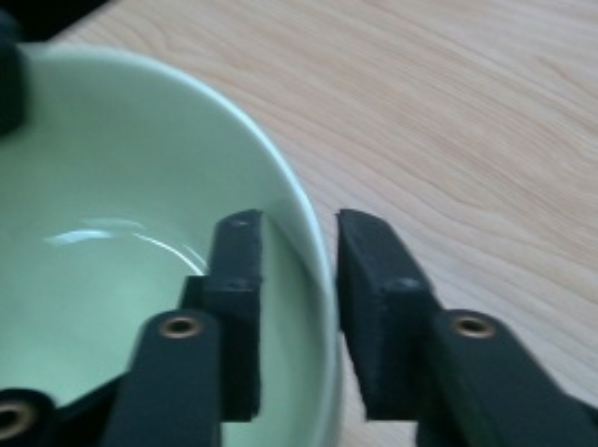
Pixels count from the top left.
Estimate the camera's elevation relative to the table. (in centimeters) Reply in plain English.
The lens's height over the table is 17.9 cm.

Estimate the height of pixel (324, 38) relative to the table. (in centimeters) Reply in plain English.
Relative to the table, the height of pixel (324, 38) is 0.0 cm.

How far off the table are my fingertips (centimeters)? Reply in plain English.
The fingertips are 8.4 cm off the table.

